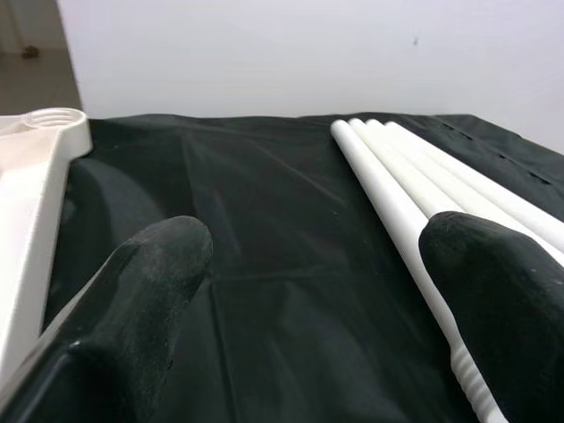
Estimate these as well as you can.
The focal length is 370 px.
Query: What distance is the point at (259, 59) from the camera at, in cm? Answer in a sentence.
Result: The camera is 54.3 cm from the point at (259, 59).
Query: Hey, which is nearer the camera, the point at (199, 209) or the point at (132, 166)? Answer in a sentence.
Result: The point at (199, 209) is nearer.
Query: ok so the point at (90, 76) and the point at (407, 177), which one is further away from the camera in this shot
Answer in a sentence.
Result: The point at (90, 76) is more distant.
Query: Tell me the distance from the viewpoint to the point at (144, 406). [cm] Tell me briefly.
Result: 6.5 cm.
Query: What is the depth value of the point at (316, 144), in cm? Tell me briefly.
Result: Roughly 52.0 cm.
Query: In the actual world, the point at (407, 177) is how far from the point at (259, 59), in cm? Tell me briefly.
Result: Around 30.0 cm.
